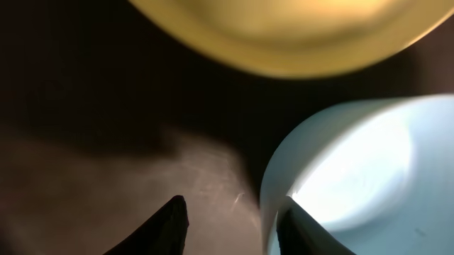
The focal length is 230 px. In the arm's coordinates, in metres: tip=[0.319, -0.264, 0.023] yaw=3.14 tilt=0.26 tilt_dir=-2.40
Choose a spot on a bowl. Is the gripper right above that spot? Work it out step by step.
Bowl: pixel (355, 170)
Spot straight below the gripper: (217, 178)
Error right in the image: about 0.074 m
Error up in the image: about 0.003 m
Image right, in the arm's axes = (cos(yaw), sin(yaw)) = (cos(3.14), sin(3.14)) = (-1.000, 0.002)
Image up, in the arm's axes = (-sin(yaw), cos(yaw)) = (-0.002, -1.000)
Move = error right * image right + error up * image up = 0.074 * (-1.000, 0.002) + 0.003 * (-0.002, -1.000) = (-0.074, -0.003) m
New position = tip + move = (0.319, -0.264) + (-0.074, -0.003) = (0.245, -0.267) m
Length of the move = sqrt((-0.074)^2 + (-0.003)^2) = 0.074 m
Lined up (within 0.02 m)? 0.074 >= 0.02, so no
